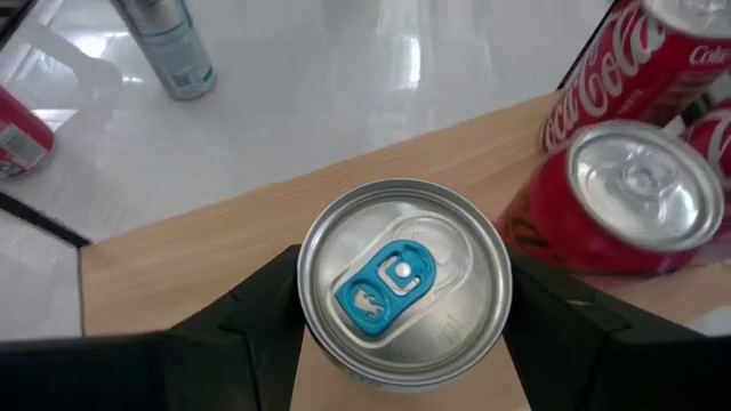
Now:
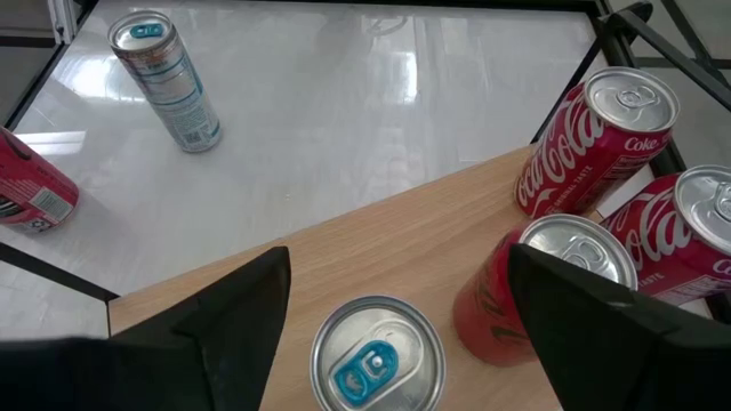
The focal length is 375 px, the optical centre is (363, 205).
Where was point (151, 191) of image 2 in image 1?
[135, 138]
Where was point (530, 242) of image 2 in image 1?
[581, 157]
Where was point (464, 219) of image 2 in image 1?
[484, 166]
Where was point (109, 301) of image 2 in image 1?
[81, 248]
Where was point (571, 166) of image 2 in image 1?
[617, 91]
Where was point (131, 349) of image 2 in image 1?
on the gripper
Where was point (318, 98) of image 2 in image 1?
[320, 47]
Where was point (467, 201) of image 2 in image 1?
[487, 147]
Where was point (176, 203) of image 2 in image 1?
[163, 152]
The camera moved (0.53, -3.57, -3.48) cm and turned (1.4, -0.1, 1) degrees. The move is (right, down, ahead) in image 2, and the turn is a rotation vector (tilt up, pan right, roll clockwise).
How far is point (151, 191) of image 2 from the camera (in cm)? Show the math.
Match in image 1: (135, 138)
Lens distortion: small
Without the rotation = (135, 138) rotated by (-1.4, 0.1, -1) degrees = (136, 151)
Shift in y = 151 - 191 = -40 px
Pixels from centre = 151 - 205 = -54 px
Depth = (focal length * move down - pixels from centre * move ahead) / shift = (375 * (-3.57) - (-54) * (-3.48)) / (-40) = (-1338.75 - 187.92) / (-40) = -1526.67 / (-40) = 38.2 cm
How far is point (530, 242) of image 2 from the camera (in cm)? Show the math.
Match in image 1: (581, 157)
Lens distortion: small
Without the rotation = (581, 157) rotated by (-1.4, 0.1, -1) degrees = (580, 162)
Shift in y = 162 - 242 = -80 px
Pixels from centre = 162 - 205 = -43 px
Depth = (focal length * move down - pixels from centre * move ahead) / shift = (375 * (-3.57) - (-43) * (-3.48)) / (-80) = (-1338.75 - 149.64) / (-80) = -1488.39 / (-80) = 18.6 cm
